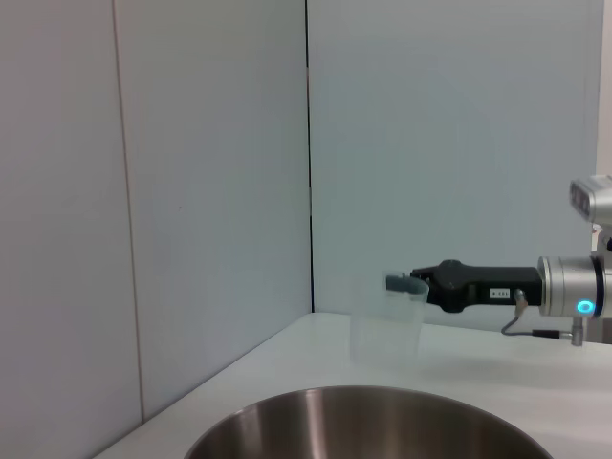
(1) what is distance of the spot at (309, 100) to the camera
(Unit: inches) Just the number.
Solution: 35.6
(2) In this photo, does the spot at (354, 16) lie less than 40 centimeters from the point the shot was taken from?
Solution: no
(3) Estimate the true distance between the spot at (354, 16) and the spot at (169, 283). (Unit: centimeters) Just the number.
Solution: 48.8
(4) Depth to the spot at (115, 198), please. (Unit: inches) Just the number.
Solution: 21.5
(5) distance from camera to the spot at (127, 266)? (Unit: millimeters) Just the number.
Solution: 566
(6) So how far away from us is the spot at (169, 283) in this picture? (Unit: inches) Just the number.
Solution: 24.6
